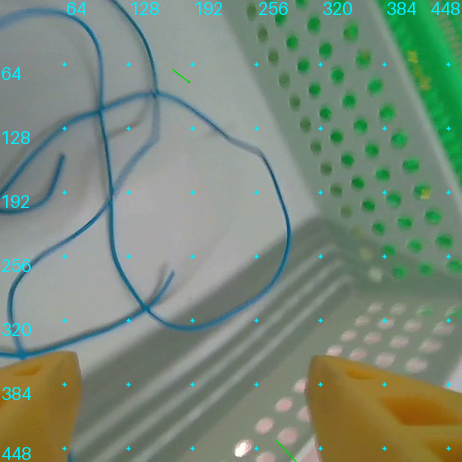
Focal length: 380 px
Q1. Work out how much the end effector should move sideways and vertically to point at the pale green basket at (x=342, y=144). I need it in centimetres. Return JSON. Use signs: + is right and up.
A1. {"right_cm": 8.5, "up_cm": 2.3}

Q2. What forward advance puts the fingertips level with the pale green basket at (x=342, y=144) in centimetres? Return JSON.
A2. {"result_cm": 14.8}

